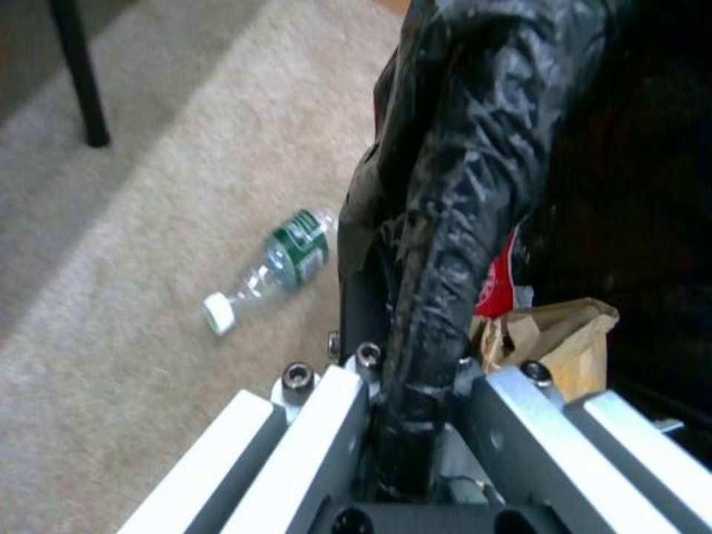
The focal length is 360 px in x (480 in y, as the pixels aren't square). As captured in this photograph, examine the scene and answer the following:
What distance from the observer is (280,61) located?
653 millimetres

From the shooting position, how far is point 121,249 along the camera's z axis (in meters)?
0.414

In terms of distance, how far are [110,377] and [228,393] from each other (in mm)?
112

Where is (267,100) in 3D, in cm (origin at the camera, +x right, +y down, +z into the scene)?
(-14.6, -20.5, 59.8)

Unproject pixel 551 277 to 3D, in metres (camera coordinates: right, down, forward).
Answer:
(0.152, 0.007, 0.280)

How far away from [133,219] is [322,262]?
23.0cm

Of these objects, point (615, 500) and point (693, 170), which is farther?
point (693, 170)

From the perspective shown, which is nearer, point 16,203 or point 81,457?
point 81,457

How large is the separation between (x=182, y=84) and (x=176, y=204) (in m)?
0.182

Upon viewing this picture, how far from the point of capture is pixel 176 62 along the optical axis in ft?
1.875

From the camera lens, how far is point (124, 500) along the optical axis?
31.6cm

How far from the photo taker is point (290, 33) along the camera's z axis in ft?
2.297

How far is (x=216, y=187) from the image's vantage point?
1.614ft

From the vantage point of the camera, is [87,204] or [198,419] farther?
[87,204]

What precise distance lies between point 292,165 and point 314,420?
503 millimetres

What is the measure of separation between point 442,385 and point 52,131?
0.565 metres

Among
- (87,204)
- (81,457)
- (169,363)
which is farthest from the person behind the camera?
(87,204)

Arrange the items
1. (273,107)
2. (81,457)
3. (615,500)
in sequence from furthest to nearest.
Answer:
(273,107), (81,457), (615,500)

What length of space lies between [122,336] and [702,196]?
0.471 metres

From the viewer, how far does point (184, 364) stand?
381 mm

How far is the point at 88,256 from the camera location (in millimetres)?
398

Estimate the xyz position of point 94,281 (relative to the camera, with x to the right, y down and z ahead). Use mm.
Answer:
(-283, 13, 389)

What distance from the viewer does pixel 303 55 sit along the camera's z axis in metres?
0.683
